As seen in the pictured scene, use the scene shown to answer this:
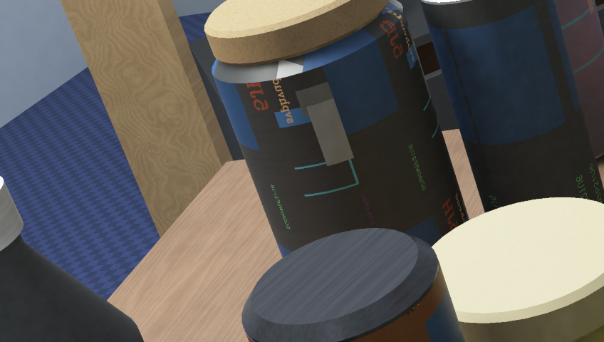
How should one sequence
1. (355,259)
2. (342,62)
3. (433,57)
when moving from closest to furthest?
(355,259) → (342,62) → (433,57)

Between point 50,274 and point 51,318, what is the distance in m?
0.013

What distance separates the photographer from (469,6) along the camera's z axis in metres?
0.508

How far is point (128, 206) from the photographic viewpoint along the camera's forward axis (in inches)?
123.21

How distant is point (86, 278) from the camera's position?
282.6 cm

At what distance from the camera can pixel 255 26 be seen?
48.9cm

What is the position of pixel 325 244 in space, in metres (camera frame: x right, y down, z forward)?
(0.006, 0.020, 0.343)

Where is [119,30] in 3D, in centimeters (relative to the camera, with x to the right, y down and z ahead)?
(-36.5, -28.1, 255.1)

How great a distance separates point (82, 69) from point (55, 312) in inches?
163.62

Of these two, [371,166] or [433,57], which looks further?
[433,57]

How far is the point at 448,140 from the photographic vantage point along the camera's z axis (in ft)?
2.362

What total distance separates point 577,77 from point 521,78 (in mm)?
104

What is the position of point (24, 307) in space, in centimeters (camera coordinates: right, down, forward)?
(-7.1, 3.5, 32.8)

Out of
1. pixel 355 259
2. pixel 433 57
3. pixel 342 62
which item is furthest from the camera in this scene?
pixel 433 57

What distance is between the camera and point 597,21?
0.622 m

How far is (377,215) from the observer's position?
0.511m

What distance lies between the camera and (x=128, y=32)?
2.545 metres

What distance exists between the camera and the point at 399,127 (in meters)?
0.506

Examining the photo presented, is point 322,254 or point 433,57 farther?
point 433,57

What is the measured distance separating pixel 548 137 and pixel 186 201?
2.202 m

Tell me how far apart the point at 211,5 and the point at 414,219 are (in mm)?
4079

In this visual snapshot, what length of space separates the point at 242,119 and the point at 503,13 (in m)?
0.112
